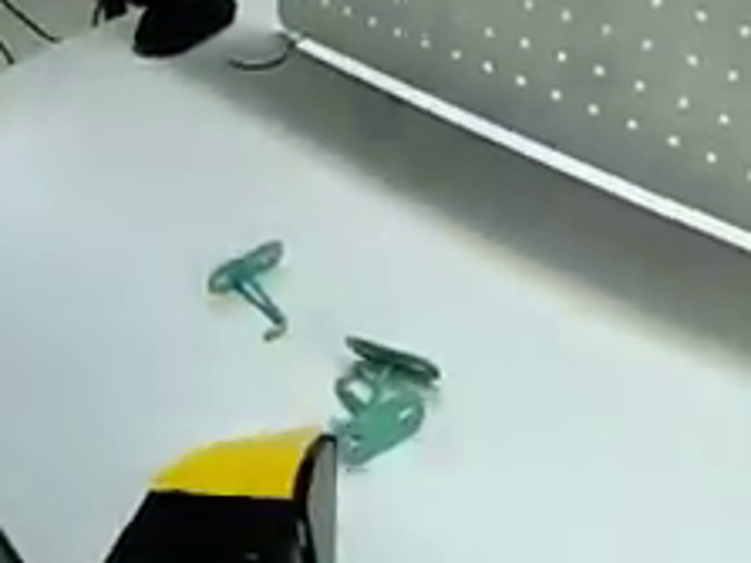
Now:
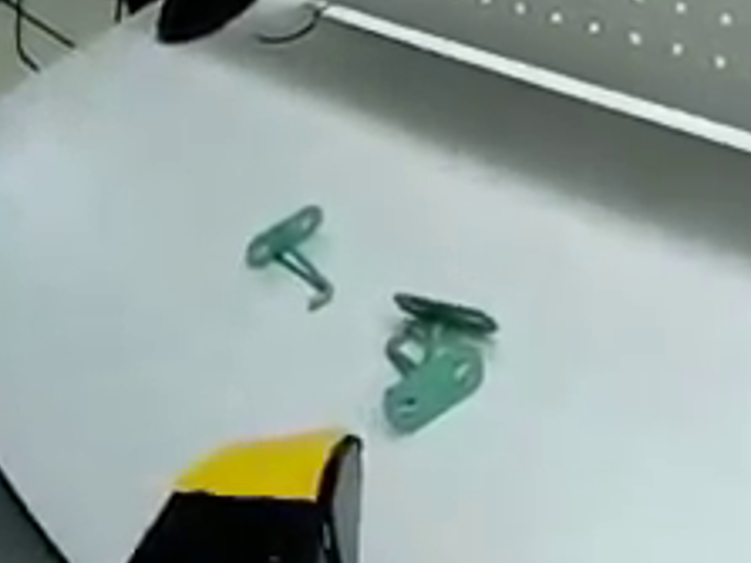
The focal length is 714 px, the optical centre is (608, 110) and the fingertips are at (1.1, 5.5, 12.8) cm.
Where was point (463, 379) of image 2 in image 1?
[406, 421]
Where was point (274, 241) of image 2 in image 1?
[235, 270]
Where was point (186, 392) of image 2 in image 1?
[142, 413]
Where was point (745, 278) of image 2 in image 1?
[686, 353]
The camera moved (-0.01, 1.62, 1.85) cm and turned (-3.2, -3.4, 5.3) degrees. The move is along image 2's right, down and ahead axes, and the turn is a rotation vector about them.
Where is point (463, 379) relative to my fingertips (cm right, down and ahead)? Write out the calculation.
Match in image 1: (406, 421)
Lens distortion: too large to triangulate
Depth by eye ≈ 25.7 cm
Right of the camera ≈ -5.6 cm
Down from the camera ≈ 10.4 cm
Offset = (right, down, depth) − fingertips = (-5.6, 10.4, 25.7) − (1.1, 5.5, 12.8) = (-6.7, 4.9, 12.9) cm
Is that point where the fingertips would close? no
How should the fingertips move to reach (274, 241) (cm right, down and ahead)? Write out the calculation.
Match in image 1: (235, 270)
Lens distortion: too large to triangulate
Depth by eye ≈ 30.4 cm
Right of the camera ≈ -15.6 cm
Down from the camera ≈ 6.1 cm
Offset = (right, down, depth) − fingertips = (-15.6, 6.1, 30.4) − (1.1, 5.5, 12.8) = (-16.7, 0.6, 17.6) cm
Is that point where the fingertips would close? no
